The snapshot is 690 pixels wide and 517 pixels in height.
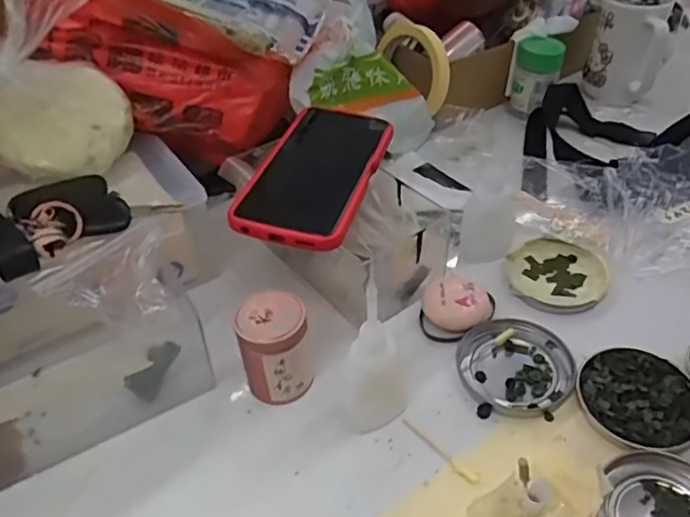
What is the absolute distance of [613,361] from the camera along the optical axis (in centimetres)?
39.6

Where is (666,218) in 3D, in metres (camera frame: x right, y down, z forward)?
(0.276, -0.035, 0.488)

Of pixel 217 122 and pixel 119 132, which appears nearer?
pixel 119 132

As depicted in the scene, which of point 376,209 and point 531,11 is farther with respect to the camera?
point 531,11

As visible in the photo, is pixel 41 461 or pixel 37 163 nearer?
pixel 41 461

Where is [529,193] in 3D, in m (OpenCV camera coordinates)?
(0.169, -0.060, 0.529)

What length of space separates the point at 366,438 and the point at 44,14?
1.141 feet

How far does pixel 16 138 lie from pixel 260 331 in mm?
226

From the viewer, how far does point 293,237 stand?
0.396 meters

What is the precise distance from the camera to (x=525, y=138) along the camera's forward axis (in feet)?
2.156

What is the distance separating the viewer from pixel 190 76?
499 millimetres

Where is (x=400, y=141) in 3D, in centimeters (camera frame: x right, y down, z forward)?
(5.7, -11.9, 59.9)

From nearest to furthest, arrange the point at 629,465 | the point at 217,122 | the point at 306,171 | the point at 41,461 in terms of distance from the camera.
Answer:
the point at 629,465 < the point at 41,461 < the point at 217,122 < the point at 306,171

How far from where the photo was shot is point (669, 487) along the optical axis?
333 millimetres

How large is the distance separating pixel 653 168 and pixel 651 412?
25.7 cm

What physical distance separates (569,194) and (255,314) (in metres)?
0.310

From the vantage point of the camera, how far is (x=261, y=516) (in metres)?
0.341

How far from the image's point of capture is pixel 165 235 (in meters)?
0.420

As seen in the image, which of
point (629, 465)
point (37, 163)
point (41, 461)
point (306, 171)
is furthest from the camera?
point (306, 171)

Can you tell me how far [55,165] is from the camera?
43.3cm

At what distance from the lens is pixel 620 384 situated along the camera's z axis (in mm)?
381

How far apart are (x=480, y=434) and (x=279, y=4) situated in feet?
1.285

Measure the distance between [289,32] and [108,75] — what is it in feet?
0.488
